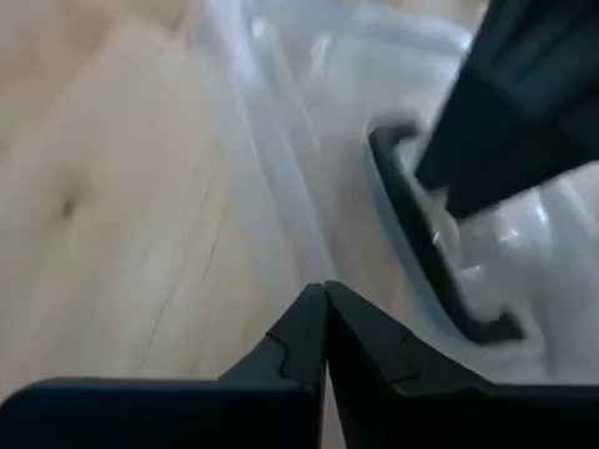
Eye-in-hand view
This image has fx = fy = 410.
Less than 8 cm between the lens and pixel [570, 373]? nope
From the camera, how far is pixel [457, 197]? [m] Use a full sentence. Looking through the camera, pixel [457, 197] is about 0.143 m away.
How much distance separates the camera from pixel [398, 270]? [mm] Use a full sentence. Looking through the camera, pixel [398, 270] is about 160 mm away.
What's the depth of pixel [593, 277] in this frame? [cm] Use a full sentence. Along the camera's viewing axis, pixel [593, 277] is 22.0 cm out.
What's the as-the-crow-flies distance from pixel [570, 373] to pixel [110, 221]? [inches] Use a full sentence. Between pixel [570, 373] and pixel [110, 221], the distance is 7.8 in.
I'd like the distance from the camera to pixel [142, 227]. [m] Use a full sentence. From where the picture was taken, pixel [142, 227] is about 0.120 m away.
